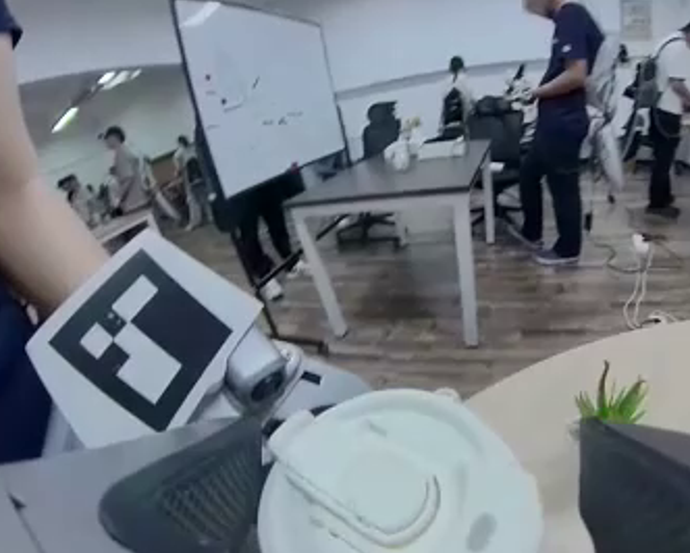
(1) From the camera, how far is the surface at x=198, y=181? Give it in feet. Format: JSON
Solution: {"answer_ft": 12.2}
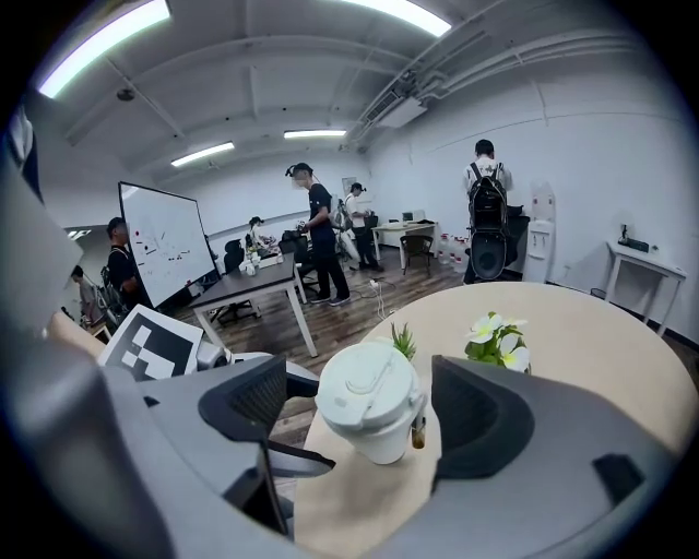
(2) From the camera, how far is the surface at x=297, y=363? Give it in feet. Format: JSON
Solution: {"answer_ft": 4.1}
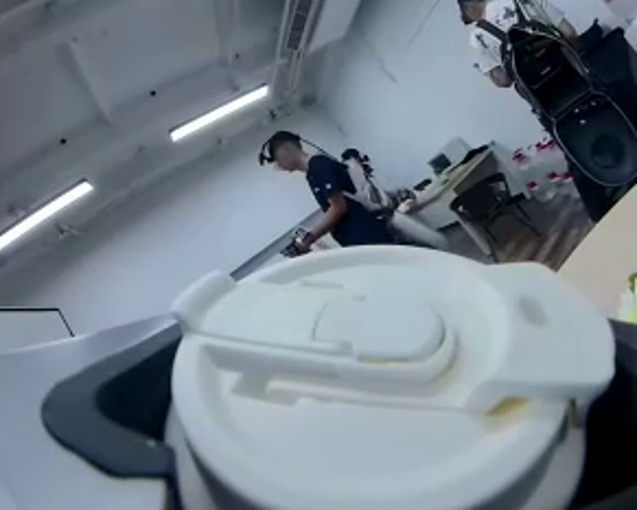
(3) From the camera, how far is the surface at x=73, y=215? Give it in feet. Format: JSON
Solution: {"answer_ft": 11.6}
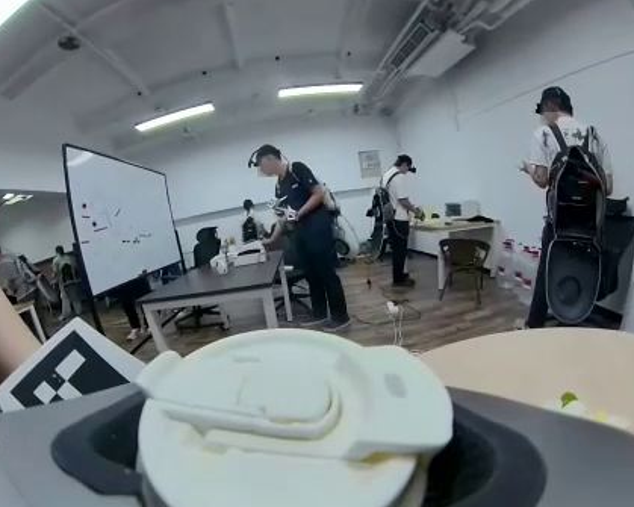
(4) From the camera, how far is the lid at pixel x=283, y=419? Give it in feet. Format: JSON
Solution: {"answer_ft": 0.2}
